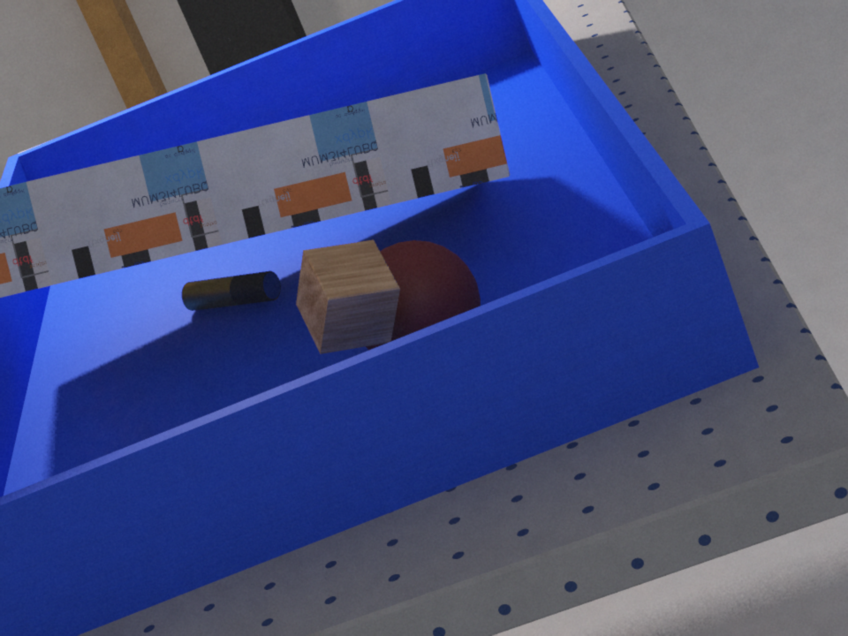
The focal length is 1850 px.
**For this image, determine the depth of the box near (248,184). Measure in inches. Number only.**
38.2

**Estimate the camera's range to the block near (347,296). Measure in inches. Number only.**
34.4

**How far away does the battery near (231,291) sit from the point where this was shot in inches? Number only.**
44.5

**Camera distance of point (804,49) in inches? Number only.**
137.5

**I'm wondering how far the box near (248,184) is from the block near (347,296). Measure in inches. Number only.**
4.9

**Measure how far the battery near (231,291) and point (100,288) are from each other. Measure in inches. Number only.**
6.8

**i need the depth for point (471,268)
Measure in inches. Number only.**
41.6

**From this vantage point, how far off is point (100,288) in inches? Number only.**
49.9

